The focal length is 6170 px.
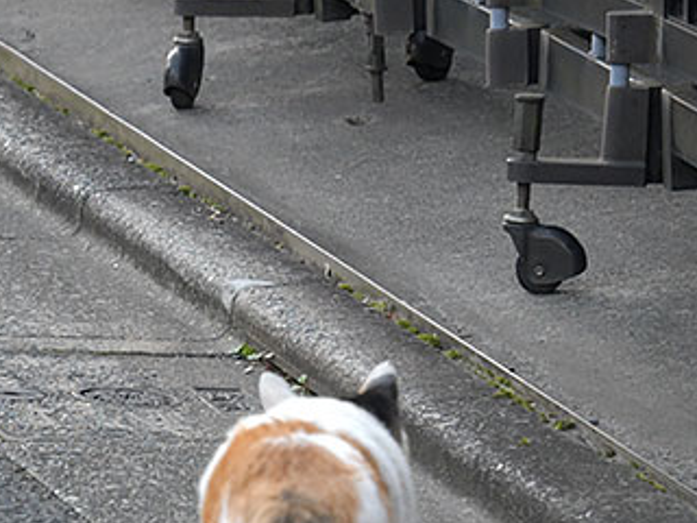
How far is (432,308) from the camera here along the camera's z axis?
568 inches

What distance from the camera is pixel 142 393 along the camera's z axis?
557 inches

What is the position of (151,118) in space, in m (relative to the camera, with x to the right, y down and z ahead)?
(-0.56, -0.40, 17.41)

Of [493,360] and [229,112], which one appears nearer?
[493,360]

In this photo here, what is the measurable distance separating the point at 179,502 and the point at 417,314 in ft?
5.09

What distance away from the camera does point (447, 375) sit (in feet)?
44.8

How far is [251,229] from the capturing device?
15800 mm

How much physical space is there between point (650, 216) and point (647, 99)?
5.55ft

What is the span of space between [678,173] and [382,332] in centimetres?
77

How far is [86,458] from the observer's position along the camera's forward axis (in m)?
13.3

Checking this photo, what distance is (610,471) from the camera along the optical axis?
1258 centimetres

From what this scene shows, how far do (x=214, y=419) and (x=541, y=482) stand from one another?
1.48m

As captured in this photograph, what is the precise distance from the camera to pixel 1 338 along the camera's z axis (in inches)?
584

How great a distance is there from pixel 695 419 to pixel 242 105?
4.82 meters

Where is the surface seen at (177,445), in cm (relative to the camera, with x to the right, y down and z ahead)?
(-37, 40, 1351)

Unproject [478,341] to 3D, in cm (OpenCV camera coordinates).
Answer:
(29, 18, 1401)

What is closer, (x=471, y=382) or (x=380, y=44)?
(x=471, y=382)

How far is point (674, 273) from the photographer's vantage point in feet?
48.8

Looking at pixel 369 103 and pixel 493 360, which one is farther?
pixel 369 103

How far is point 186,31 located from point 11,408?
3718 millimetres

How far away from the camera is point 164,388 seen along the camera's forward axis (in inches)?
559
